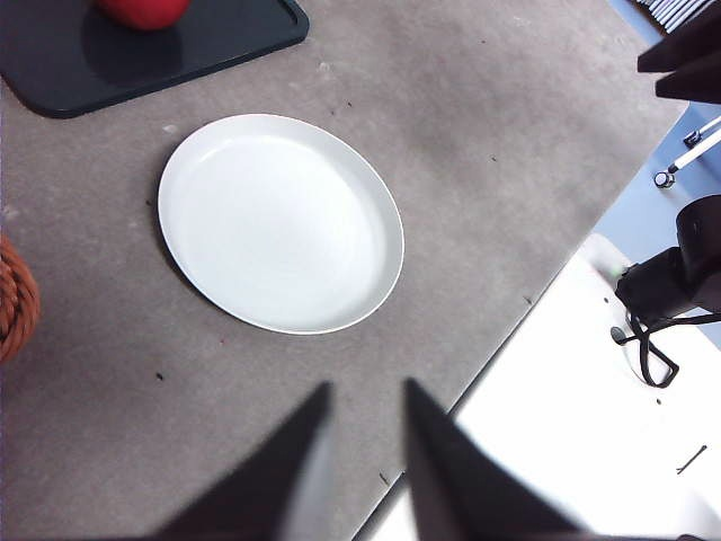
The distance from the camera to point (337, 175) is 44cm.
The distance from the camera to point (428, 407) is 11cm.
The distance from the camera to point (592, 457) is 43cm.
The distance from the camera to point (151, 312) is 33cm.
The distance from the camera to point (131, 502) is 28cm.
